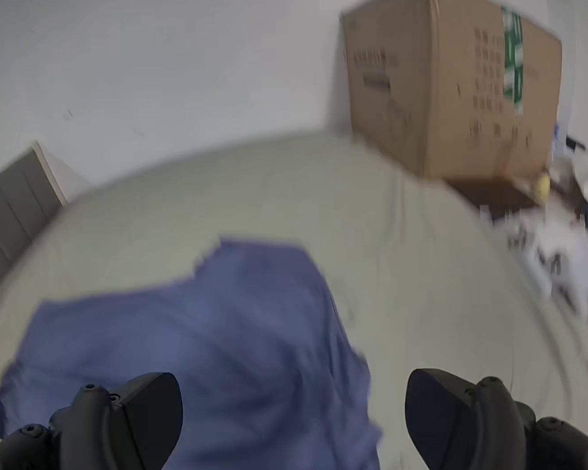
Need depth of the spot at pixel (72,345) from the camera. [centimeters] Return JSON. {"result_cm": 29.0}
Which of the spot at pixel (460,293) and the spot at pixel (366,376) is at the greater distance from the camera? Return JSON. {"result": "spot at pixel (460,293)"}
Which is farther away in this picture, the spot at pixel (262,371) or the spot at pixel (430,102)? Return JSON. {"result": "spot at pixel (430,102)"}
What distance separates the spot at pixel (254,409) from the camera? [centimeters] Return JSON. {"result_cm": 22.1}
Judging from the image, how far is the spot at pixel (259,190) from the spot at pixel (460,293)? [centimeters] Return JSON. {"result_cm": 48.2}
